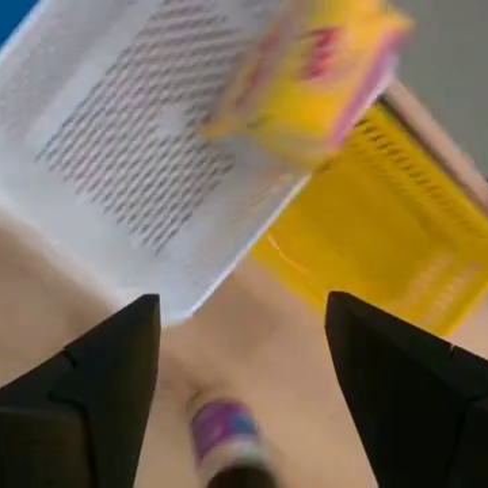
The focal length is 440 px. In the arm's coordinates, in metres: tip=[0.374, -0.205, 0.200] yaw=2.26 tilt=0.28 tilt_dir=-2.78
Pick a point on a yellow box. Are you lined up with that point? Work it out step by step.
Yellow box: pixel (316, 71)
Going straight down, the gripper lands at: (199, 242)
Gap right in the picture ≈ 0.038 m
Gap up in the picture ≈ 0.080 m
Picture right, in the arm's axes = (cos(yaw), sin(yaw)) = (cos(2.26), sin(2.26)) = (-0.636, 0.772)
Picture up, in the arm's axes = (-sin(yaw), cos(yaw)) = (-0.772, -0.636)
Move = gap right × picture right + gap up × picture up = 0.038 × (-0.636, 0.772) + 0.080 × (-0.772, -0.636) = (-0.086, -0.022) m
Goal = tip + move = (0.374, -0.205) + (-0.086, -0.022) = (0.288, -0.227) m
Length of the move = √((-0.086)² + (-0.022)²) = 0.089 m
Lined up (within 0.02 m)? 0.089 ≥ 0.02, so no
